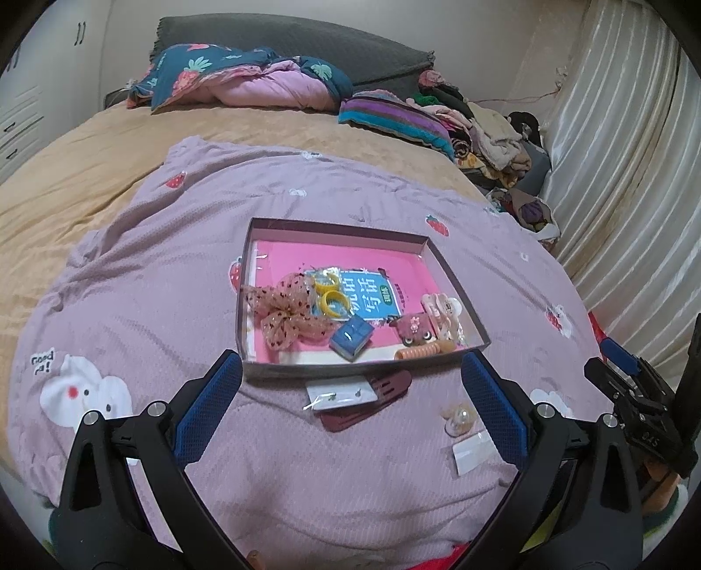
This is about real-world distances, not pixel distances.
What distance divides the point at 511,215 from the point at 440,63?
1384mm

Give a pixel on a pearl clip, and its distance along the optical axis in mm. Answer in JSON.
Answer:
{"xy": [458, 419], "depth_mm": 266}

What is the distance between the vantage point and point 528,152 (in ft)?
5.138

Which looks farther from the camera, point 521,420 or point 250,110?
point 250,110

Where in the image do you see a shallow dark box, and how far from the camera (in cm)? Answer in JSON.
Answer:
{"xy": [460, 290], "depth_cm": 38.4}

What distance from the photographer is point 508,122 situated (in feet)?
5.360

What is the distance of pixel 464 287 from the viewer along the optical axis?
1.456ft

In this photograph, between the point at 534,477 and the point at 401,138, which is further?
the point at 401,138

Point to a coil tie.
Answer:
[419, 351]

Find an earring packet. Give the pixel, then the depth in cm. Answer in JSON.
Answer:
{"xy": [342, 395], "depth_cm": 24.1}

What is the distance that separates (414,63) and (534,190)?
52.54 inches

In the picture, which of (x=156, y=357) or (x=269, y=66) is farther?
(x=269, y=66)

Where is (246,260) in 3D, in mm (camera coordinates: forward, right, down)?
(319, -129, -24)

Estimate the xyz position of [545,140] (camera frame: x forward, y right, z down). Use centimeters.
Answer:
(149.1, 152.4, -108.5)

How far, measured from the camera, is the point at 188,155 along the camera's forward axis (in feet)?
1.584

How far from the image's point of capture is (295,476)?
0.611 feet

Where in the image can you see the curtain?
(635, 176)

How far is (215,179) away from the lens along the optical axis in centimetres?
45.8

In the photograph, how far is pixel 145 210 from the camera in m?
0.325

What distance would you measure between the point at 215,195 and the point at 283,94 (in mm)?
919

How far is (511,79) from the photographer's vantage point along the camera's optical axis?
1.611 meters

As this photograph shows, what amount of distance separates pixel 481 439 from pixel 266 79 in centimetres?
141.6

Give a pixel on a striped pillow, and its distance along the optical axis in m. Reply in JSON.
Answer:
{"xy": [394, 116], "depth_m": 1.079}
